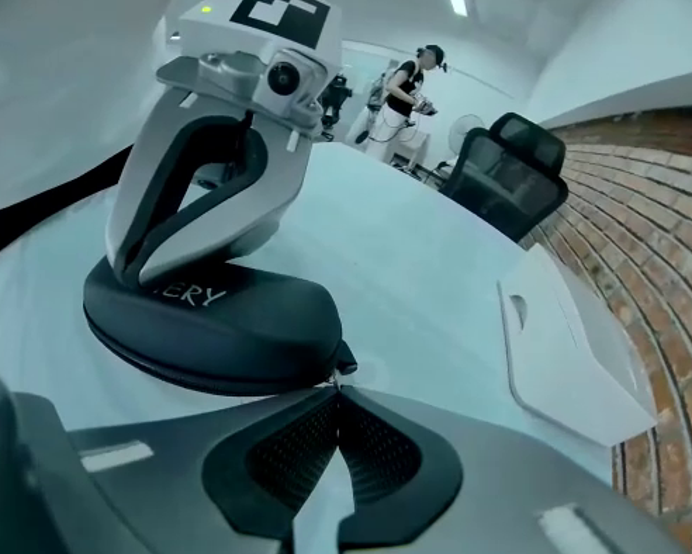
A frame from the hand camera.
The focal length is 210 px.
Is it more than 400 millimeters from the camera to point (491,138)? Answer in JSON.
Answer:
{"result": true}
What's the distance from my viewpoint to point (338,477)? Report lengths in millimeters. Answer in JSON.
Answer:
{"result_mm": 93}
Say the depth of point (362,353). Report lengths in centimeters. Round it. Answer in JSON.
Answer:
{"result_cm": 16}
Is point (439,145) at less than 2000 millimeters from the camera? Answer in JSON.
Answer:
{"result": false}
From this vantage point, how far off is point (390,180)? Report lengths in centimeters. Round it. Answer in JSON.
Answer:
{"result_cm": 47}
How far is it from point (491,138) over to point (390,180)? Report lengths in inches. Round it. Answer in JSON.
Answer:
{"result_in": 28}
